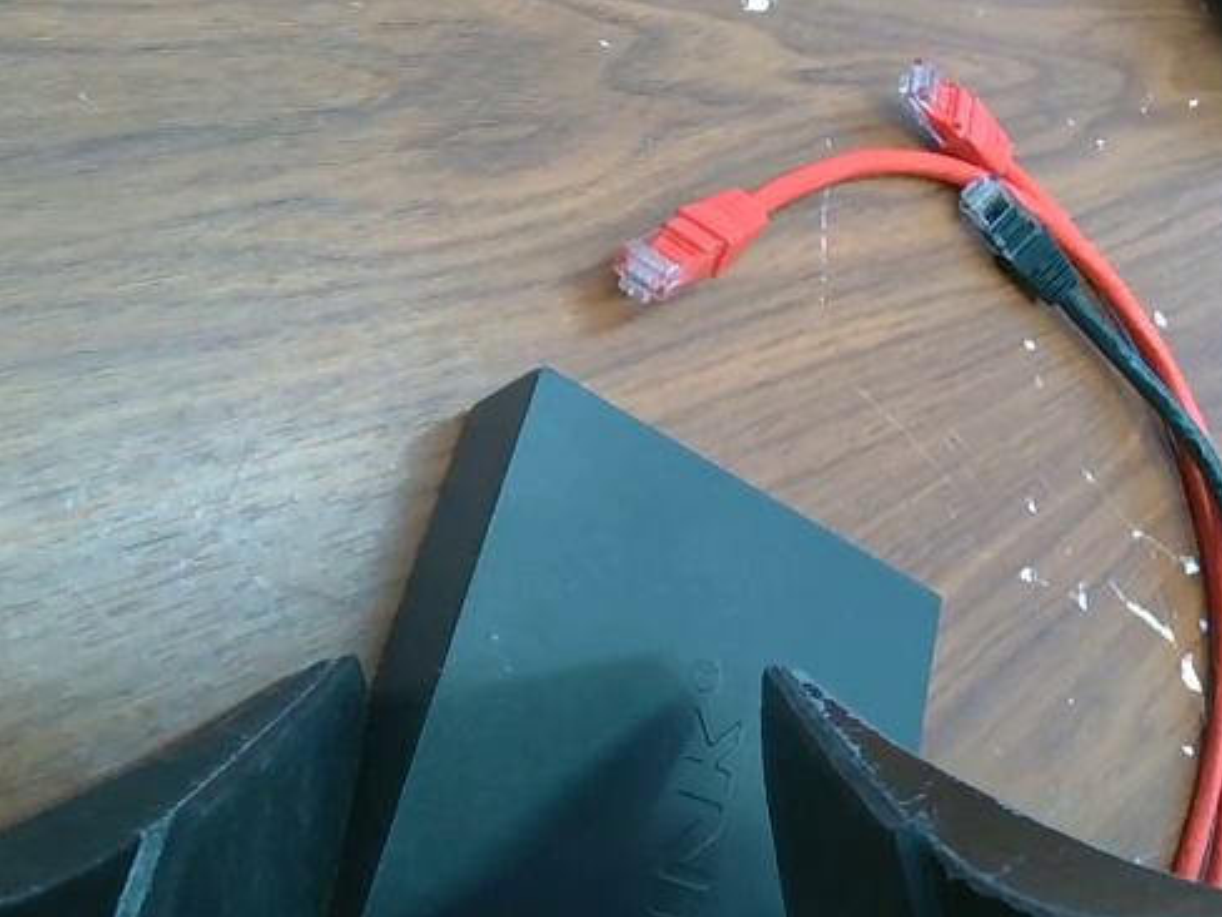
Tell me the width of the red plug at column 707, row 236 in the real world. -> Approx. 14 mm
